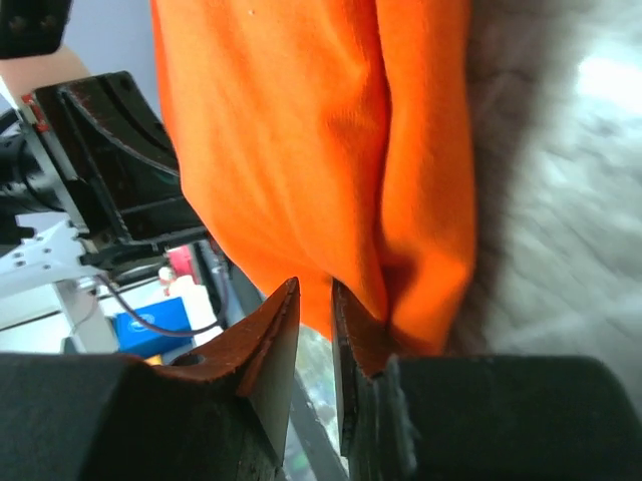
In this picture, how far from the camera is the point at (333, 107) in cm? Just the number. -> 8.9
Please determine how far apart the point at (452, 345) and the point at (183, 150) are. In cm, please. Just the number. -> 12.8
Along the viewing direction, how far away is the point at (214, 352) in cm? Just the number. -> 8.0
